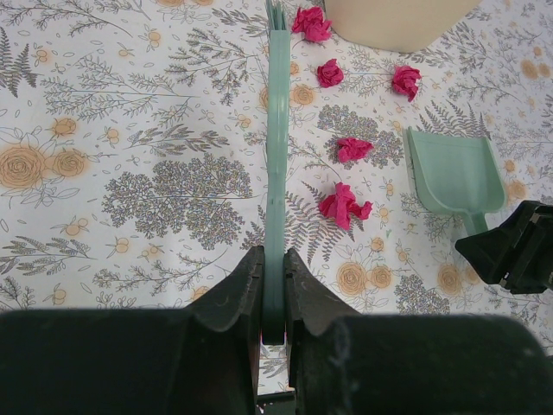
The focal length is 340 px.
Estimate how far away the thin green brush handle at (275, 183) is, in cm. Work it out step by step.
True size ≈ 13.6 cm
Edge pixels: (272, 343), (279, 30)
Size in the image = √((279 − 272)² + (343 − 30)²) = 313 px
Depth = focal length × true size / size in the image = 340 × 13.6 / 313 = 14.8 cm
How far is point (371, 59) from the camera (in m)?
0.48
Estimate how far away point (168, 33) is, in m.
0.40
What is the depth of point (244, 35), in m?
0.43
